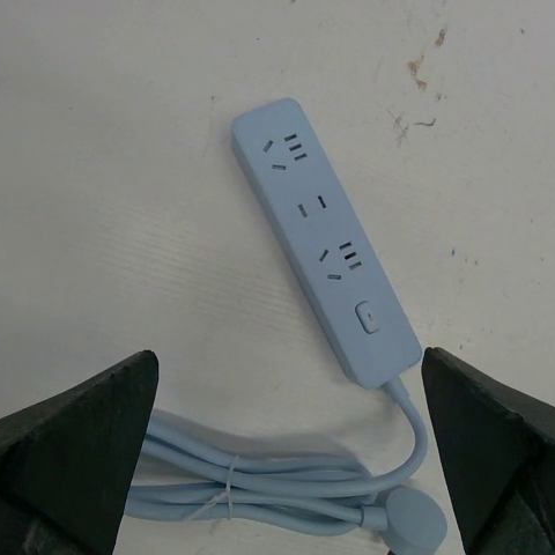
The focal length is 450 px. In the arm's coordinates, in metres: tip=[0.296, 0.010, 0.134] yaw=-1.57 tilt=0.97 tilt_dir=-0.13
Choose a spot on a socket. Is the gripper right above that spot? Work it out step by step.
Socket: pixel (281, 156)
Spot straight below the gripper: (259, 346)
Offset right in the picture ≈ 0.009 m
Offset up in the picture ≈ 0.107 m
Picture right, in the arm's axes = (cos(yaw), sin(yaw)) = (cos(-1.57), sin(-1.57)) = (0.001, -1.000)
Picture up, in the arm's axes = (-sin(yaw), cos(yaw)) = (1.000, 0.001)
Move = offset right × picture right + offset up × picture up = 0.009 × (0.001, -1.000) + 0.107 × (1.000, 0.001) = (0.107, -0.009) m
Goal = tip + move = (0.296, 0.010) + (0.107, -0.009) = (0.403, 0.001) m
Distance to move = √(0.107² + (-0.009)²) = 0.107 m
Lined up (within 0.02 m)? 0.107 ≥ 0.02, so no
